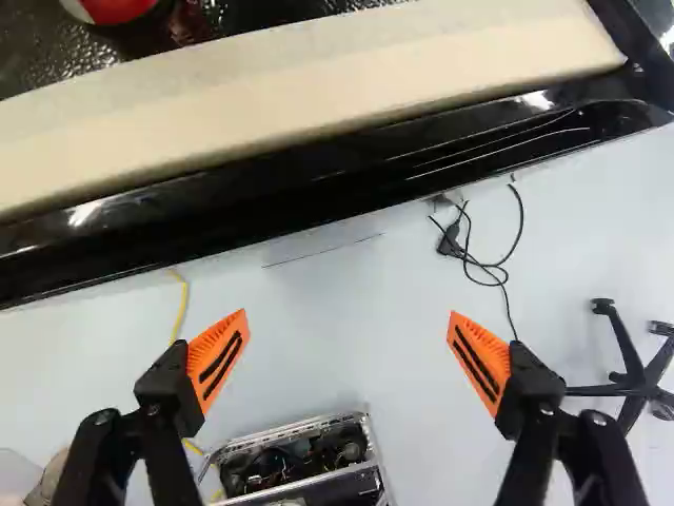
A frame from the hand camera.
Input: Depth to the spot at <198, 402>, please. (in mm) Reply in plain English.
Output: Close to 121 millimeters.
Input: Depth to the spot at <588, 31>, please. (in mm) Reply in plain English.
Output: Close to 132 millimeters.
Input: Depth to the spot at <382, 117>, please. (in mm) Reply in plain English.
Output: Close to 126 millimeters.
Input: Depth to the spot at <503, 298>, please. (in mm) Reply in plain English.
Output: Close to 998 millimeters.
